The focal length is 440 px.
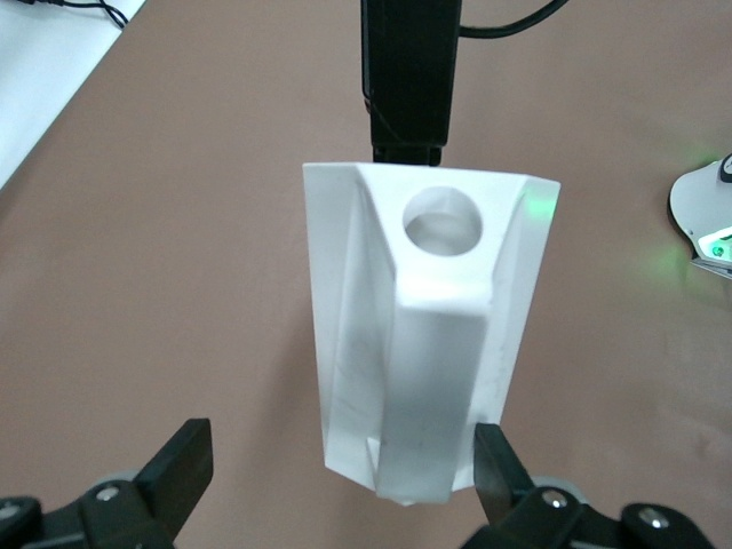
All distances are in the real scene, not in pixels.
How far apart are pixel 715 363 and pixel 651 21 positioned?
66.1 cm

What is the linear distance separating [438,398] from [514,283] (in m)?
0.054

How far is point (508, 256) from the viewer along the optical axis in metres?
0.162

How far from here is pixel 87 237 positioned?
1.966 feet

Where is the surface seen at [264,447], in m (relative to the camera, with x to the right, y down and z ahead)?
(-0.130, 0.208, 0.546)

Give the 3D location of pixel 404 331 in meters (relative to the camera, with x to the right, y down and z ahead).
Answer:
(0.011, 0.016, 0.139)

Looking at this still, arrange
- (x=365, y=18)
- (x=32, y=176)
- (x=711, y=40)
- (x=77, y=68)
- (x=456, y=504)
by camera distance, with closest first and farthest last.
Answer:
1. (x=365, y=18)
2. (x=456, y=504)
3. (x=32, y=176)
4. (x=77, y=68)
5. (x=711, y=40)

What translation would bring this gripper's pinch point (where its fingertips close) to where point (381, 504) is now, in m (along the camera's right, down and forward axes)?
(0.025, 0.215, 0.377)

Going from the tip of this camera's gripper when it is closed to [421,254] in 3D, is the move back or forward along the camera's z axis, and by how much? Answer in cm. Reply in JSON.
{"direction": "back", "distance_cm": 2.5}

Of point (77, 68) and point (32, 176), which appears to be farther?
point (77, 68)

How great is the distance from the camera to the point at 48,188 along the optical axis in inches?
24.20

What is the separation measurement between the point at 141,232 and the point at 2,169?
0.216 meters

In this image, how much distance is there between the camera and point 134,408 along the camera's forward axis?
1.777 ft

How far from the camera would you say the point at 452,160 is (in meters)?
0.705

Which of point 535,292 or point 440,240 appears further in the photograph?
point 535,292

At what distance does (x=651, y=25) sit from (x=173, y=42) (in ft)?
2.897

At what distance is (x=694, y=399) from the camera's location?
631mm

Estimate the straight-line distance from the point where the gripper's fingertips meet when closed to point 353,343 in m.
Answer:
0.040

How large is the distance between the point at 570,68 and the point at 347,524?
826mm

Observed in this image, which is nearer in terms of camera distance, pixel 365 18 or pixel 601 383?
pixel 365 18

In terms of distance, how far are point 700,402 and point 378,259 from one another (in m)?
0.697

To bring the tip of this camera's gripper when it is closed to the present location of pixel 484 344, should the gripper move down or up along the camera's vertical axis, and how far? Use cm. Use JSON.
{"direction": "up", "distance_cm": 4.0}

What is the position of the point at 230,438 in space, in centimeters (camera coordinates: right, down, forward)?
(-17.2, 19.6, 54.4)

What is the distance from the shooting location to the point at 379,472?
17.3 cm

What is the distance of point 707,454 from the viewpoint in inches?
24.00

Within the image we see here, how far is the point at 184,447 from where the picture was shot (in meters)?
0.130

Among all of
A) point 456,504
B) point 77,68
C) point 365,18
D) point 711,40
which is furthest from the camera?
point 711,40
